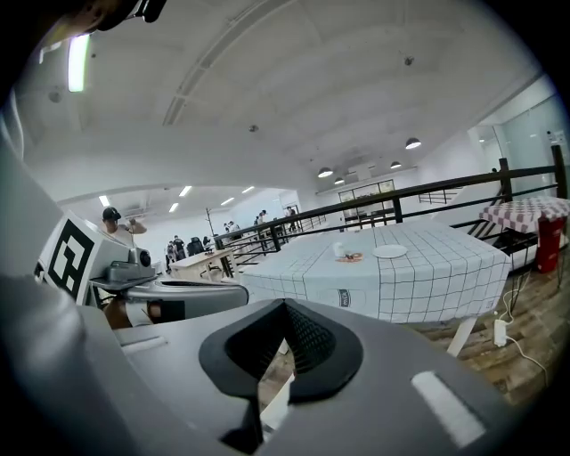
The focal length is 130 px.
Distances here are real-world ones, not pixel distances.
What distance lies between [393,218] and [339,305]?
38.83 inches

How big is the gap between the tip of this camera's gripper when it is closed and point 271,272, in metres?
0.581

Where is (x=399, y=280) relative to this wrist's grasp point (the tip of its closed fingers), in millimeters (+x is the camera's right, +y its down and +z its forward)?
(379, 106, 239)

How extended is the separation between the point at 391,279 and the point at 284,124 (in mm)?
3625

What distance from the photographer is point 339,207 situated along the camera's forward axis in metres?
1.196

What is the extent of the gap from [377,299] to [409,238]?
417 mm

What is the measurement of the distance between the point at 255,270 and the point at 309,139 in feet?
13.181

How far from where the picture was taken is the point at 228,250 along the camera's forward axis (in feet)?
6.539

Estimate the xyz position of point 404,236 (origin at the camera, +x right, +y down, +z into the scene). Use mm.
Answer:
(663, 30, 599)

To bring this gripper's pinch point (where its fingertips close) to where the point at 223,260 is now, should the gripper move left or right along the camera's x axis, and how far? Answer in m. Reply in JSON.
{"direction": "left", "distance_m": 1.254}

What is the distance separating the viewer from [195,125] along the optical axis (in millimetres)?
1997

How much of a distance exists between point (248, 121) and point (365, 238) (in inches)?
126.35

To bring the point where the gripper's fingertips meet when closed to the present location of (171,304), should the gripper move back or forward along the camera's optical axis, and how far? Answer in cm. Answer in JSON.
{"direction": "back", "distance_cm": 3.3}

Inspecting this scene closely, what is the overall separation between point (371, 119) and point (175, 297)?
4.928m

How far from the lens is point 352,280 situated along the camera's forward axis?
43.5 centimetres

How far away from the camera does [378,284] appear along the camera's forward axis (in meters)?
0.385

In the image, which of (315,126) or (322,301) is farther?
(315,126)

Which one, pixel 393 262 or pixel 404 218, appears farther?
pixel 404 218

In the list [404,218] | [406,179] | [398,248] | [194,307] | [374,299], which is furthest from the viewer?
[406,179]

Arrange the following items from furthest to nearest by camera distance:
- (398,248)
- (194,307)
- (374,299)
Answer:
(398,248) → (374,299) → (194,307)

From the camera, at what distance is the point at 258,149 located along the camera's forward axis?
327.3 cm

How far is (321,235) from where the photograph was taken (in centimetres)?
122.1

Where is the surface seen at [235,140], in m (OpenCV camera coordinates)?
(-1.167, -2.157, 2.736)

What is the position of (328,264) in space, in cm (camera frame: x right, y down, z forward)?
(19.8, 15.1, 58.9)

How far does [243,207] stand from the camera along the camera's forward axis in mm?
5202

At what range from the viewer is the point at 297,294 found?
57.1 cm

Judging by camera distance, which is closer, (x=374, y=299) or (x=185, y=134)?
(x=374, y=299)
